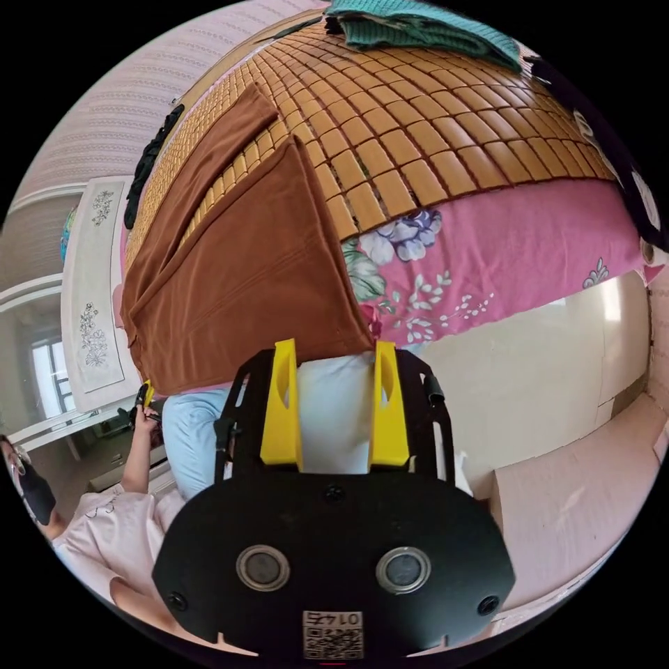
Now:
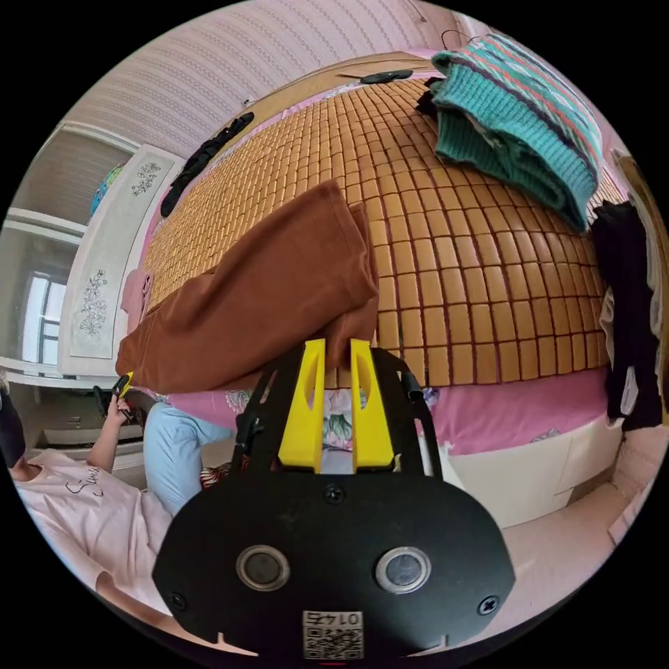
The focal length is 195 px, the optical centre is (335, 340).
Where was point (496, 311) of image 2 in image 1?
[466, 120]
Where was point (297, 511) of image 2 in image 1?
on the gripper
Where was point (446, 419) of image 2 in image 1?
[464, 246]
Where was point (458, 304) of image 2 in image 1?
[419, 123]
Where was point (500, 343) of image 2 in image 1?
[487, 145]
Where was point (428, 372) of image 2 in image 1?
[414, 191]
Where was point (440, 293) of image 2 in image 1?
[394, 120]
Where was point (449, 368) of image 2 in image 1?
[439, 179]
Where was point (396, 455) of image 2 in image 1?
on the gripper
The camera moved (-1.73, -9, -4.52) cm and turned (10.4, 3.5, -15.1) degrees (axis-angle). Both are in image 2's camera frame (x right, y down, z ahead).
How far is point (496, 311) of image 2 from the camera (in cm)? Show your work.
Same point in image 1: (466, 120)
Lens distortion: too large to triangulate
Depth ~ 14.0 cm
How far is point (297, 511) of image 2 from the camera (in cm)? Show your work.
Same point in image 1: it moves with the camera, so can't triangulate
Depth ~ 3.9 cm
